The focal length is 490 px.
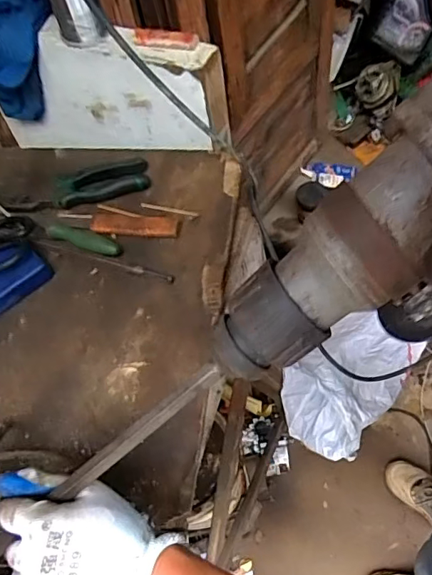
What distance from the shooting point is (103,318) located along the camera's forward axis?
0.622 meters

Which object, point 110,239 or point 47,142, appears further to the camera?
point 47,142

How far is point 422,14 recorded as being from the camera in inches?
51.94

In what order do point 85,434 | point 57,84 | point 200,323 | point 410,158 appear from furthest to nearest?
point 57,84 > point 200,323 > point 85,434 > point 410,158

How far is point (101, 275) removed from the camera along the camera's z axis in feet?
2.125

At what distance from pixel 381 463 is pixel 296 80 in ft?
3.137

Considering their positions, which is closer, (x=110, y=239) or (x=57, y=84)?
(x=110, y=239)

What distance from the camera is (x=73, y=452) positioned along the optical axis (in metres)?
0.525

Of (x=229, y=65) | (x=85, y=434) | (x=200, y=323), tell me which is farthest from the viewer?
(x=229, y=65)

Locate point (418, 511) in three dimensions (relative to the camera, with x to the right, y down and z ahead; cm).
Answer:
(51.6, 57.2, 108.3)

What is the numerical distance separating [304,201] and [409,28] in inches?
18.62

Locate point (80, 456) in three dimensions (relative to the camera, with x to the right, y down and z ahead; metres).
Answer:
(-0.142, 0.186, 0.519)

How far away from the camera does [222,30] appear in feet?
3.268

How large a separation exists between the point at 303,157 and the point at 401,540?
1.070 metres

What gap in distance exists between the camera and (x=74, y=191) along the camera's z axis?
0.706m

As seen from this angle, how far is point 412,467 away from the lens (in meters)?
1.112

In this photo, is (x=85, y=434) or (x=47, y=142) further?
(x=47, y=142)

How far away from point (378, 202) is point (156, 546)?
0.847 feet

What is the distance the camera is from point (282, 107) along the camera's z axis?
1.288 meters

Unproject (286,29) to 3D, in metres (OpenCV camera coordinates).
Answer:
(0.160, -0.489, 1.127)

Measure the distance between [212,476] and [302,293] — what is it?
0.814 meters

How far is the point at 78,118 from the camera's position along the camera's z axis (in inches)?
30.16

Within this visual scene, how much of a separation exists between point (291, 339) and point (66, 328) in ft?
1.365
